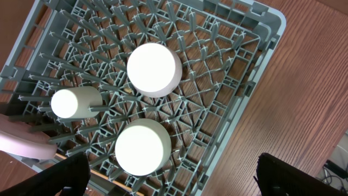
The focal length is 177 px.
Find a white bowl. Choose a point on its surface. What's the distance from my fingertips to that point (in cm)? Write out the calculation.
Where the fingertips would meet: at (172, 162), depth ≈ 9.5 cm
White bowl: at (142, 147), depth ≈ 34.2 cm
Forward = object depth - fingertip depth = 34.2 - 9.5 = 24.7 cm
Right of the fingertips ≈ -5.7 cm
Down from the fingertips ≈ 6.2 cm
Straight-line distance = √(forward² + right² + down²) = √(24.7² + (-5.7)² + 6.2²) = 26.1 cm
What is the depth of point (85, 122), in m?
0.449
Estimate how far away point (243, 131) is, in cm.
41.3
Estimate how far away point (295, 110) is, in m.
0.398
